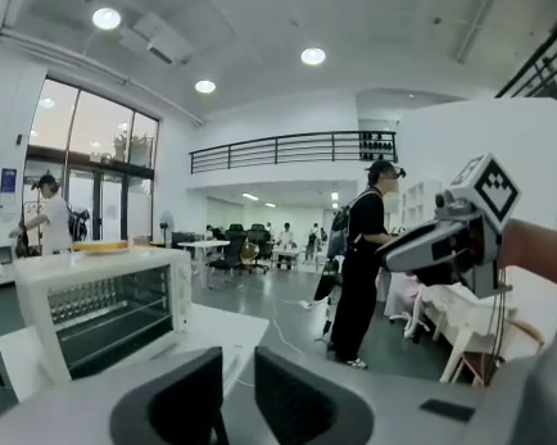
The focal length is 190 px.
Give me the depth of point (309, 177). about 497.0 cm
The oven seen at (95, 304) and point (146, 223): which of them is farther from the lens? point (146, 223)
